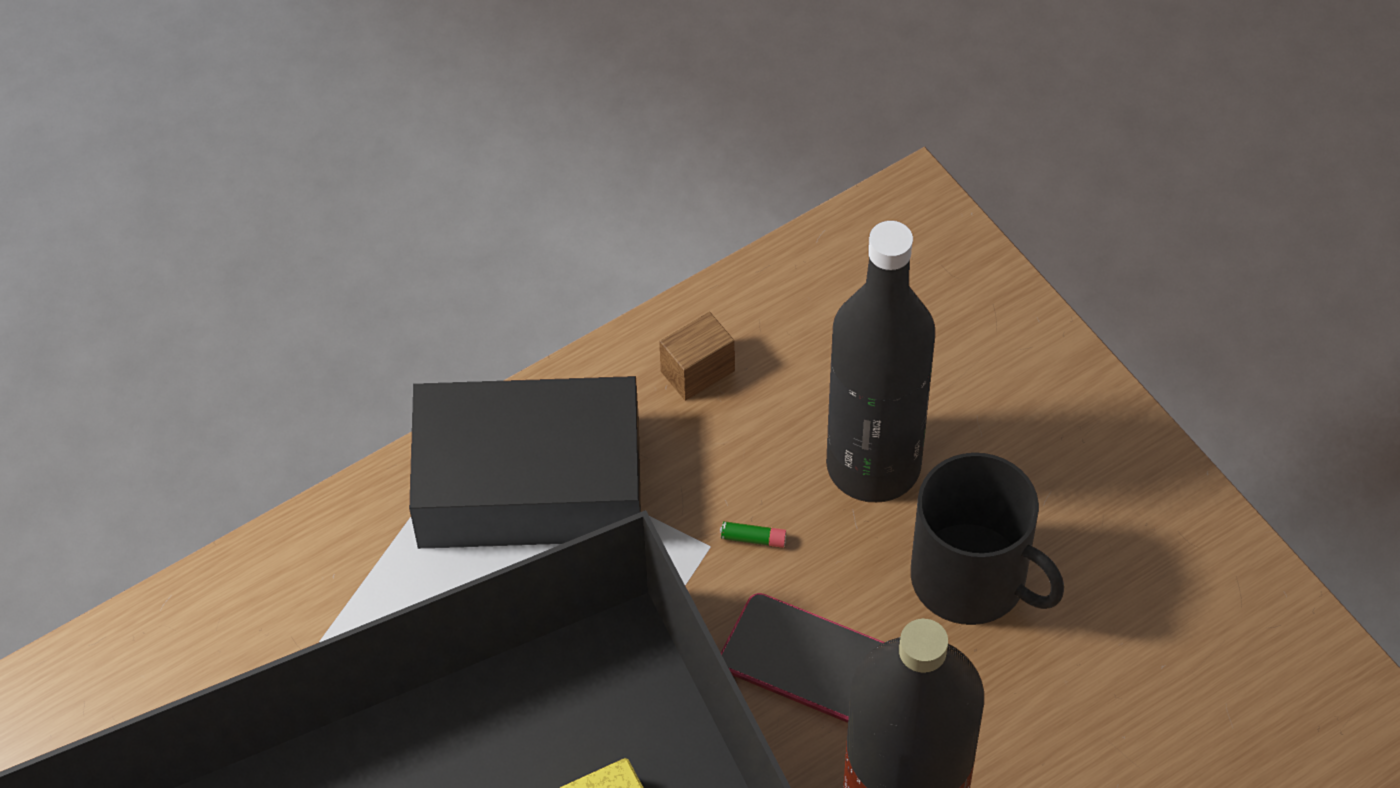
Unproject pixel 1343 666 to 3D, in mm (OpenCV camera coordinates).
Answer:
(486, 206, 2009)

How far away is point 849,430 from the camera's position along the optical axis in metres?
2.017

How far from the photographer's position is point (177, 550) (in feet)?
9.300

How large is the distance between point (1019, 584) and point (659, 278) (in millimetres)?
1079

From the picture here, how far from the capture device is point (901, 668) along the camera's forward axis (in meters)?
1.694

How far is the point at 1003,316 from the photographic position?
218.7 centimetres

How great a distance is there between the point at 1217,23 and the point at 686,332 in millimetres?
1316

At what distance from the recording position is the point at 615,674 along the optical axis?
6.598ft

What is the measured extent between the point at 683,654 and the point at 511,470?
19.4 cm

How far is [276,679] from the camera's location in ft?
6.251

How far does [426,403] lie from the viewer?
2074 mm

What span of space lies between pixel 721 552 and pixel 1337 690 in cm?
47.9

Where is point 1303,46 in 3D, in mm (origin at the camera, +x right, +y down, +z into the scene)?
(723, -416, 3186)

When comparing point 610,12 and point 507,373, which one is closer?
point 507,373

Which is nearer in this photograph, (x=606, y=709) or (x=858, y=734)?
(x=858, y=734)

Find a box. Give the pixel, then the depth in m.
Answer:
(522, 460), 2.044 m

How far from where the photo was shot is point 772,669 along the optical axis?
78.97 inches

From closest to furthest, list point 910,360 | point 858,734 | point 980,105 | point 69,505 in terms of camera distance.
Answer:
1. point 858,734
2. point 910,360
3. point 69,505
4. point 980,105
